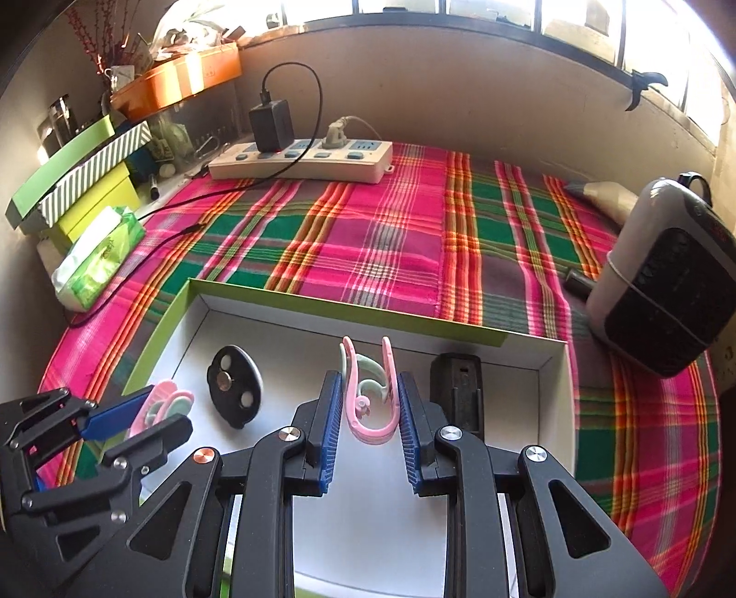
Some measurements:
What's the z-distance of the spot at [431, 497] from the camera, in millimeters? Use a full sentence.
Measured from the camera, the spot at [431, 497] is 117 mm away.
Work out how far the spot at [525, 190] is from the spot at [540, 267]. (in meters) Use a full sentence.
Between the spot at [525, 190] and the spot at [540, 267], the distance is 0.14 m.
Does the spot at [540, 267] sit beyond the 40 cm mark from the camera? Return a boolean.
false
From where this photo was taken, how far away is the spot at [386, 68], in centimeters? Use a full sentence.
The spot at [386, 68] is at a depth of 32 cm.
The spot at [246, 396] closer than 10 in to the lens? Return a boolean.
true
